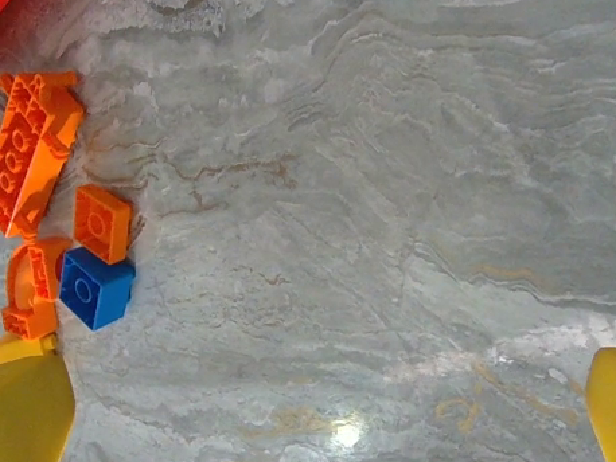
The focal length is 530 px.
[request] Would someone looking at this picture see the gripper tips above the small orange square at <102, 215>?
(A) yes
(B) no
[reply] B
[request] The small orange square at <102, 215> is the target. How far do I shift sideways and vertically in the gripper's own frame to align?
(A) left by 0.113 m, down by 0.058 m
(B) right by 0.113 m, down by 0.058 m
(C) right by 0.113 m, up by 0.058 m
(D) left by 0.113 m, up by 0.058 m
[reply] A
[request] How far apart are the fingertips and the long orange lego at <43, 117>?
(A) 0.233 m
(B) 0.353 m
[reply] A
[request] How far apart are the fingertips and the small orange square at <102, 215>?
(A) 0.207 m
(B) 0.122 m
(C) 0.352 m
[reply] A
